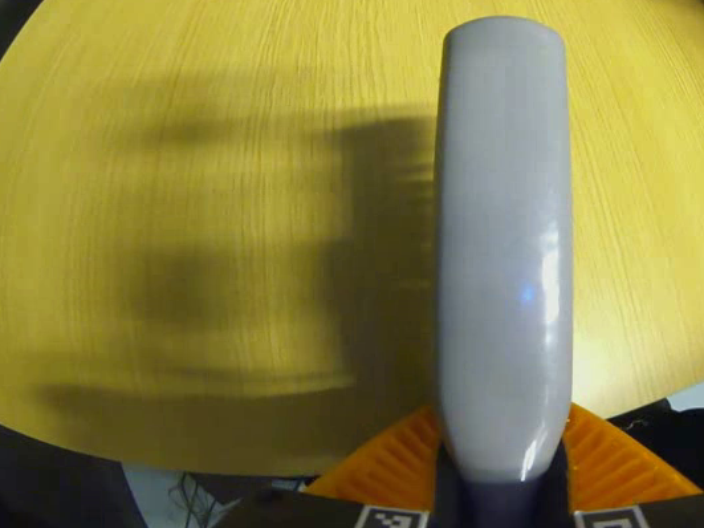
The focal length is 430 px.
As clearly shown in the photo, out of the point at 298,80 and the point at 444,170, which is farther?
the point at 298,80

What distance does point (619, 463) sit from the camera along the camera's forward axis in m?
0.079

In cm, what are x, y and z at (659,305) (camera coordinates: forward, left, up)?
(16.4, -14.4, -2.8)

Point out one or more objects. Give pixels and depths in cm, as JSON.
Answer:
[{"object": "broom", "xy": [505, 244], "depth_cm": 9.0}]

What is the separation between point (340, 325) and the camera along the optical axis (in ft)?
0.556

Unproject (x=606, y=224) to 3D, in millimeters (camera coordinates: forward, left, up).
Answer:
(173, -119, 19)

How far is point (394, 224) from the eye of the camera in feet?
0.579

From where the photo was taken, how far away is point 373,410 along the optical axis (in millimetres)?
163

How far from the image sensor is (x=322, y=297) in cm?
17.2

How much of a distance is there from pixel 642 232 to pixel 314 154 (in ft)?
0.537

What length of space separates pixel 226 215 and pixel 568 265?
0.140 meters

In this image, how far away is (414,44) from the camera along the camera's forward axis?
0.641ft

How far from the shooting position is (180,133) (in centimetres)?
18.4

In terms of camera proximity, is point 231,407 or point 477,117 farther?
point 231,407

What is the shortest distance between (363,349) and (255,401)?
53 millimetres

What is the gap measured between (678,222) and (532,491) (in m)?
0.179

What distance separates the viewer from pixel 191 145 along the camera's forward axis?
0.600 ft
